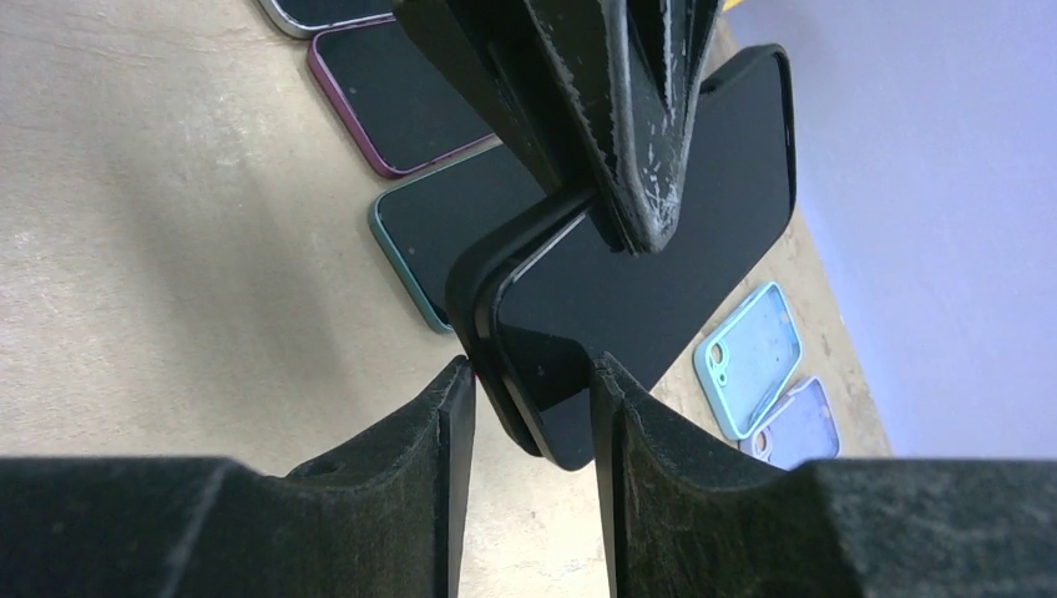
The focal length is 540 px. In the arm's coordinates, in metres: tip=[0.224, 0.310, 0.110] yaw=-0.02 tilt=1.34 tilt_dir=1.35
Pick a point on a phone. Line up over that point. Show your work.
Phone: pixel (698, 237)
Spot straight below the gripper: (532, 363)
Offset right in the picture ≈ 0.044 m
Offset up in the picture ≈ 0.043 m
Picture right, in the arm's axes = (cos(yaw), sin(yaw)) = (cos(-0.02), sin(-0.02)) = (1.000, -0.020)
Picture up, in the arm's axes = (-sin(yaw), cos(yaw)) = (0.020, 1.000)
Move = offset right × picture right + offset up × picture up = 0.044 × (1.000, -0.020) + 0.043 × (0.020, 1.000) = (0.045, 0.042) m
New position = tip + move = (0.224, 0.310) + (0.045, 0.042) = (0.269, 0.352) m
Length of the move = √(0.045² + 0.042²) = 0.062 m
Lined up to begin with (within 0.02 m)? 0.062 ≥ 0.02, so no
